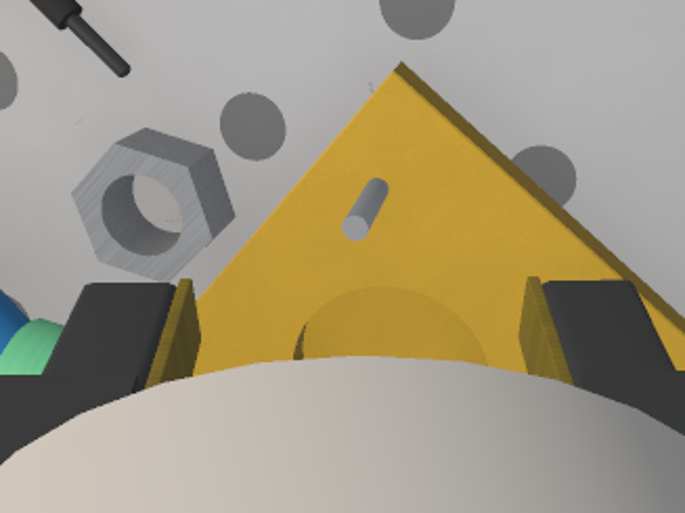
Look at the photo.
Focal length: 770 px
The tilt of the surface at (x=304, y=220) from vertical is 90°.
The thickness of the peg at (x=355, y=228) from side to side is 5 millimeters.
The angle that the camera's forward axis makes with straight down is 26°.
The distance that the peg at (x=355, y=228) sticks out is 26 millimeters.
